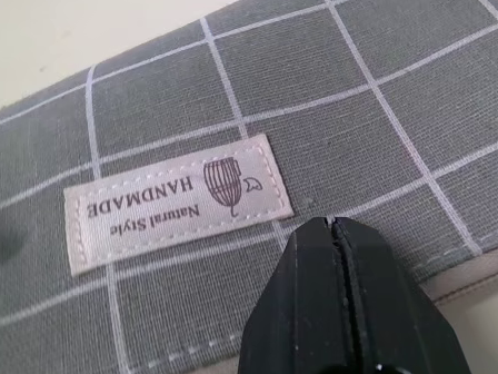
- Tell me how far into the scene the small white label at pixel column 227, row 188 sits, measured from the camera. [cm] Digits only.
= 11.0
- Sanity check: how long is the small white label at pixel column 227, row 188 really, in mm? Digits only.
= 57
